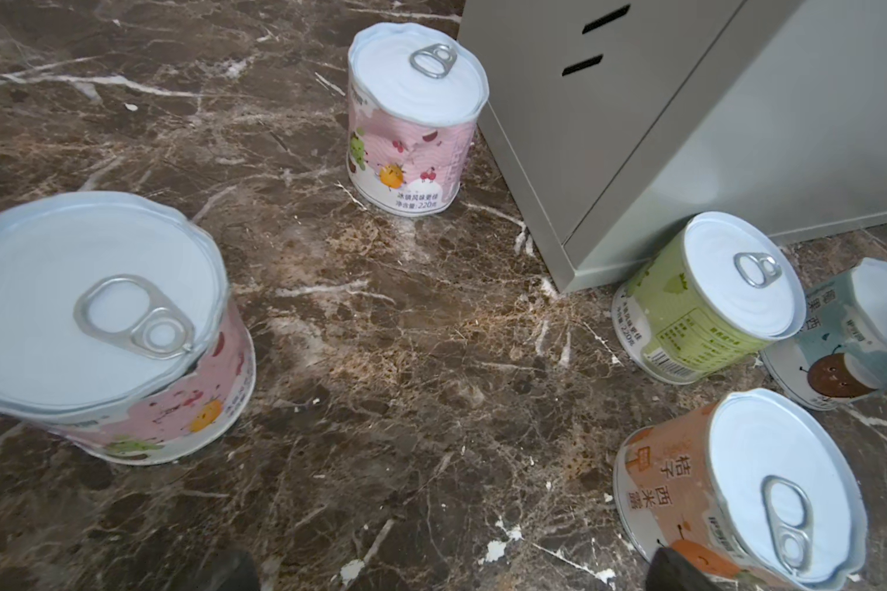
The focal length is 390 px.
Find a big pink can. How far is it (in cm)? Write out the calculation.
Position in the image: (74, 322)
Edges: (49, 429), (144, 198)
Size in pixels = sqrt((144 - 49)^2 + (429 - 198)^2) = 250 px
Actual size ≈ 7.5 cm
Distance = focal length * actual size / size in pixels = 390 * 7.5 / 250 = 11.7 cm
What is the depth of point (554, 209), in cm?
24.1
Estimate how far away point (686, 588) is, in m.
0.08
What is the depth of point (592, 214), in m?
0.21
